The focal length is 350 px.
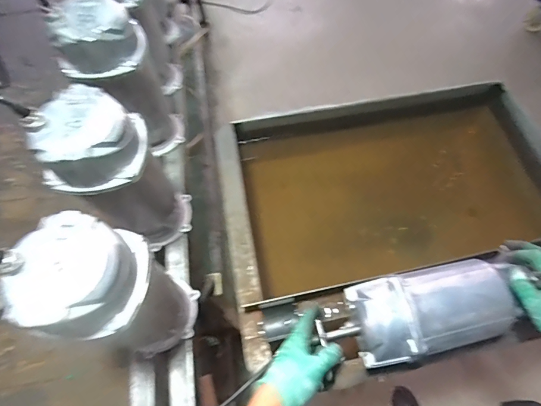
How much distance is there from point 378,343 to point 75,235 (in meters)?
0.41

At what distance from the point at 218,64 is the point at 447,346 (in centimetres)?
212.9

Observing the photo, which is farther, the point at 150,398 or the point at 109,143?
the point at 150,398

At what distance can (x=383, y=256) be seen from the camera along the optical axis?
33.98 inches

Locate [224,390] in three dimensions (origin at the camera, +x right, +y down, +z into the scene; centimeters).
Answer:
(-16.1, 66.0, 126.4)

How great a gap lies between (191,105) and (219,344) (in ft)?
3.52

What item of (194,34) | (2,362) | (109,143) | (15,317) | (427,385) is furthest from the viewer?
(194,34)

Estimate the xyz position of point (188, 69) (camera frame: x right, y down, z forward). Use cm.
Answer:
(-45.2, -74.5, 202.6)

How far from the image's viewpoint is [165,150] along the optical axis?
78.7 cm

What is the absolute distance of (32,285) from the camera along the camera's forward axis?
1.243 ft

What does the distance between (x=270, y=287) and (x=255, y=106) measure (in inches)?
62.79

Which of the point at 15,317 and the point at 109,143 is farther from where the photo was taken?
the point at 109,143

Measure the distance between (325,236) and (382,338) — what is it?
17.24 inches

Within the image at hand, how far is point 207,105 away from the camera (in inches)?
71.24

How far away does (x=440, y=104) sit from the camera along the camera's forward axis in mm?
903

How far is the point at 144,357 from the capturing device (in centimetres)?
60.6

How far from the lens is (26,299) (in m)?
0.37

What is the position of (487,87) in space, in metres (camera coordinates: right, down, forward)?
(0.537, -0.285, 0.834)

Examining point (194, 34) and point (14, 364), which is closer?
point (14, 364)

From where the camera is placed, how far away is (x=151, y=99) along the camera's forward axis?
2.309ft

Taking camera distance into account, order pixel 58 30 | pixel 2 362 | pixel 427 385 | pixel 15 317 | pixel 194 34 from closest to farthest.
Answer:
pixel 15 317
pixel 58 30
pixel 2 362
pixel 427 385
pixel 194 34

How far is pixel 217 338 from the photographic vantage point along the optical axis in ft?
4.28

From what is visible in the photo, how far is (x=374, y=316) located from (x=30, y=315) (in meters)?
0.41
